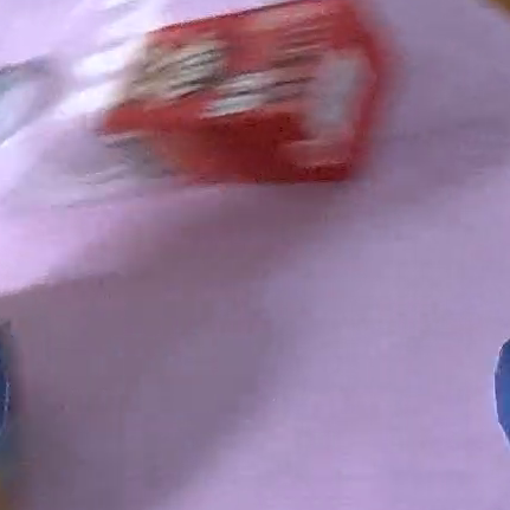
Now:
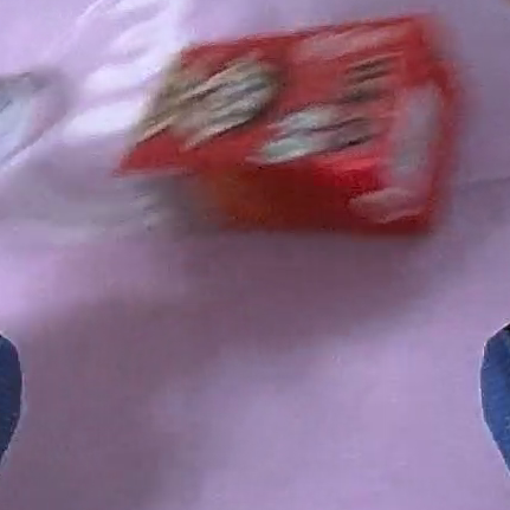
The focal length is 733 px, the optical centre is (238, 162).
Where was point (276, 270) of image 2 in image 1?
[227, 217]
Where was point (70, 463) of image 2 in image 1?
[45, 388]
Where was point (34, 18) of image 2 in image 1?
[33, 13]
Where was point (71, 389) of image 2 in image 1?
[50, 327]
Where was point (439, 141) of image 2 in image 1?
[366, 99]
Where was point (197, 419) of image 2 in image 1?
[153, 344]
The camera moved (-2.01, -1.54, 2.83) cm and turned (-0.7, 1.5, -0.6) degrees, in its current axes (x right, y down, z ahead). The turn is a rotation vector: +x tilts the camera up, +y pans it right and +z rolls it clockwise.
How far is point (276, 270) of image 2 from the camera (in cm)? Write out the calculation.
Same point in image 1: (227, 217)
Lens distortion: small
With the camera's turn undone = (227, 217) rotated by (0.7, -1.5, 0.6) degrees = (207, 208)
Parallax in x = 207 - 276 = -69 px
Pixels from centre = 207 - 238 = -31 px
Depth = (focal length * move right - pixels from centre * move ahead) / parallax = (733 * (-2.01) - (-31) * 2.83) / (-69) = (-1473.33 - (-87.73)) / (-69) = -1385.6 / (-69) = 20.1 cm
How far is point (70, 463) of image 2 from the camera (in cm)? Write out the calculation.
Same point in image 1: (45, 388)
Lens distortion: too large to triangulate
Estimated depth: about 18.5 cm
